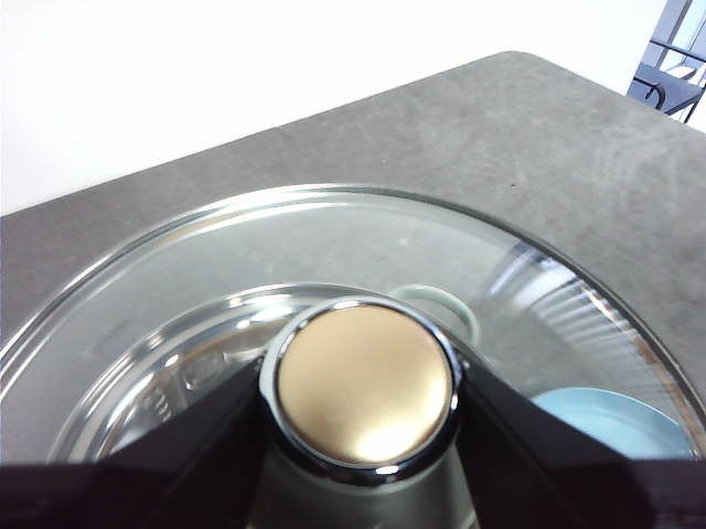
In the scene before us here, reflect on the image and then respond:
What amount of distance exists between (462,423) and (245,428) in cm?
4.7

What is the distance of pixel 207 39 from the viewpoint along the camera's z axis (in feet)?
1.911

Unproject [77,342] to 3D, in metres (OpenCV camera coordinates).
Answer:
(-0.089, 0.024, 0.158)

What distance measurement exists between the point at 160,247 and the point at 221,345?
0.043 m

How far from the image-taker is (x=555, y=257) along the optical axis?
0.184m

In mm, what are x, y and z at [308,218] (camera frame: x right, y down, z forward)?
(-21, -18, 194)

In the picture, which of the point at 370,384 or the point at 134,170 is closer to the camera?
the point at 370,384

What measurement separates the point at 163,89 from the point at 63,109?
0.355 ft

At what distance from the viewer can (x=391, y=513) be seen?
0.106 meters

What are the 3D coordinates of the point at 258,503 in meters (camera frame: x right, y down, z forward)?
(-0.023, 0.052, 0.111)

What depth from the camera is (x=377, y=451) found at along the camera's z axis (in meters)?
0.089

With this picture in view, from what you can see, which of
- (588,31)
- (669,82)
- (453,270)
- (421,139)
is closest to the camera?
(453,270)

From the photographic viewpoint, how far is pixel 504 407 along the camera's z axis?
97 millimetres

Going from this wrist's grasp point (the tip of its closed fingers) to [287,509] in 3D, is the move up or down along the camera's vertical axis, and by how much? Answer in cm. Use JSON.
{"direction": "down", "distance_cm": 2.5}

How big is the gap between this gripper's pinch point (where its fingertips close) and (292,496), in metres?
0.038

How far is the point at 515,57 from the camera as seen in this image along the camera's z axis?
934mm

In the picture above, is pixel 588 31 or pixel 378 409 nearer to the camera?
pixel 378 409

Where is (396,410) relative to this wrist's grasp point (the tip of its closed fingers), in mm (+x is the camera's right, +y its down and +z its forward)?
(7, 0, -39)

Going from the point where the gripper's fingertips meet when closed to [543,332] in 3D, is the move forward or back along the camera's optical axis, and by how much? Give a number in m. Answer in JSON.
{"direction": "forward", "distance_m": 0.048}

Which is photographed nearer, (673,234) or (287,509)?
(287,509)

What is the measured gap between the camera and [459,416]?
0.111 m

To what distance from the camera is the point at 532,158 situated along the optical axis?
0.694 metres

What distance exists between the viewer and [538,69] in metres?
0.899

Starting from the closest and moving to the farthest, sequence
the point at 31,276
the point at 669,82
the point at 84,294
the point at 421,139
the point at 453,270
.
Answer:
the point at 84,294, the point at 453,270, the point at 31,276, the point at 421,139, the point at 669,82

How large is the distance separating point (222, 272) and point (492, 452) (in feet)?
0.386

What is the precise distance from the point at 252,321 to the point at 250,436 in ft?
0.237

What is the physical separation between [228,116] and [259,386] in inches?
24.34
